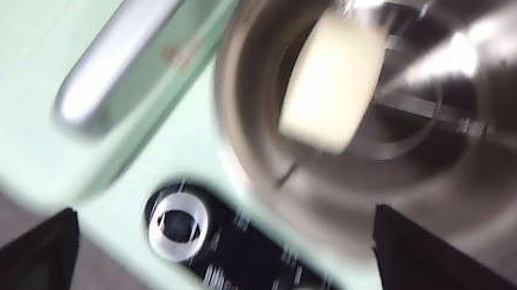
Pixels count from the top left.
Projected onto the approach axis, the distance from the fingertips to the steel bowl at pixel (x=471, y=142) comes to 116 mm.
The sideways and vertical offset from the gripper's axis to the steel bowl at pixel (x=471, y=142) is 112 mm right and 36 mm down.
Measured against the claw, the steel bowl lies right.
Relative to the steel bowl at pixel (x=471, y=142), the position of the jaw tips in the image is lower.
